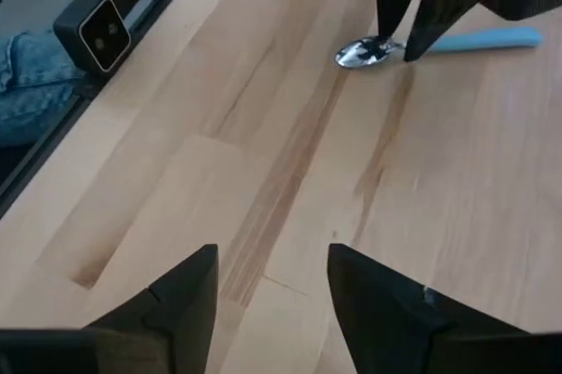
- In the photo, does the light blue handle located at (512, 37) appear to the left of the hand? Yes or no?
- no
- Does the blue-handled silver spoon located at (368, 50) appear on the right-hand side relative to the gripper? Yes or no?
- yes
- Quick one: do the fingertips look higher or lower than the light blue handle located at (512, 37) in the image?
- lower
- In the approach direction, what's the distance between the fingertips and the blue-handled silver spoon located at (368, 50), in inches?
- 8.3 inches
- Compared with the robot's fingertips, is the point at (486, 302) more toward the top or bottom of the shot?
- bottom
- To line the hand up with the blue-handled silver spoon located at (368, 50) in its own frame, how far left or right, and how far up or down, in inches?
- right: 3.7 inches, up: 2.6 inches
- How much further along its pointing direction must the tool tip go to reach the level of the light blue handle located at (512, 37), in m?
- 0.200 meters
